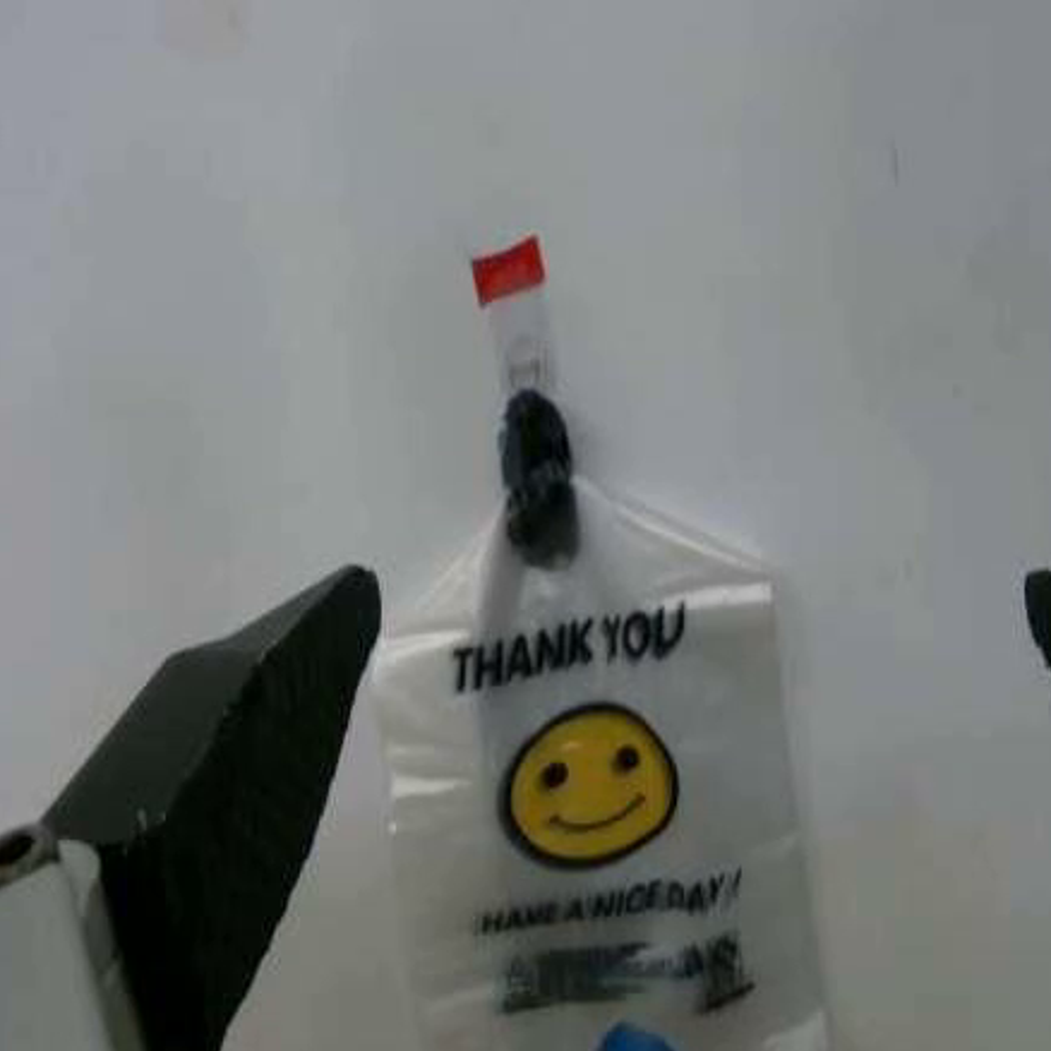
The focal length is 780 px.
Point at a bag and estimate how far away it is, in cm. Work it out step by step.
Location: (596, 853)
Endpoints: (382, 734), (778, 686)
Apparent size = √((778 - 382)² + (734 - 686)²) = 399 px
Actual size ≈ 29.1 cm
Depth = focal length × actual size / apparent size = 780 × 29.1 / 399 = 56.9 cm
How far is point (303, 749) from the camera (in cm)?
10.0
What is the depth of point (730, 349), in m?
0.54
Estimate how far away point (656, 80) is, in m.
0.52
